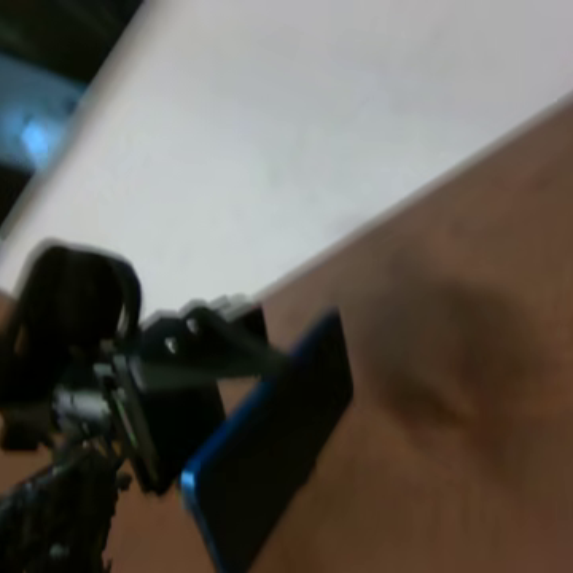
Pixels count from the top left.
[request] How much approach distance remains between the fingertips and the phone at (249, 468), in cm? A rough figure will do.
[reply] roughly 12 centimeters
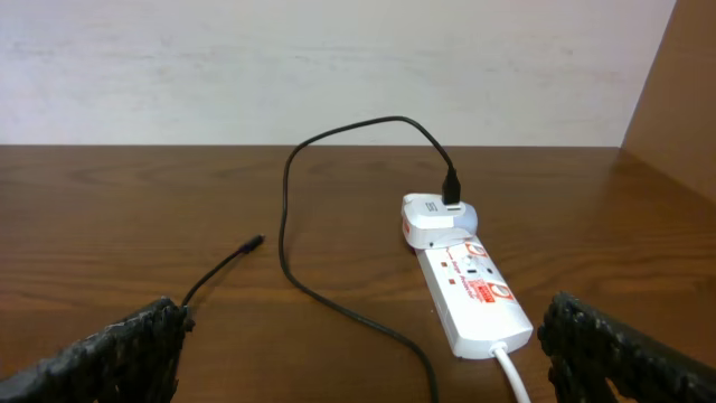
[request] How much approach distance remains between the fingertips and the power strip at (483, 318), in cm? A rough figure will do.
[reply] roughly 14 centimeters
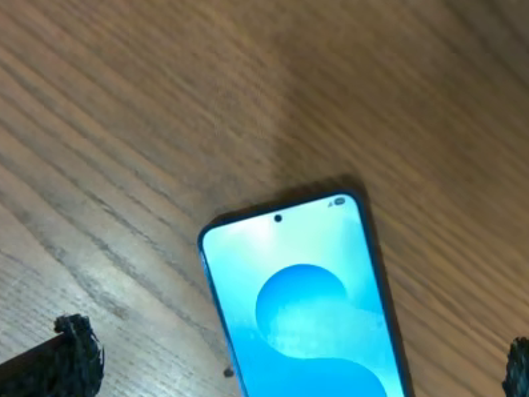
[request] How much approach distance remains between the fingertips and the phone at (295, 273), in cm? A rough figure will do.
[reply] roughly 9 centimeters
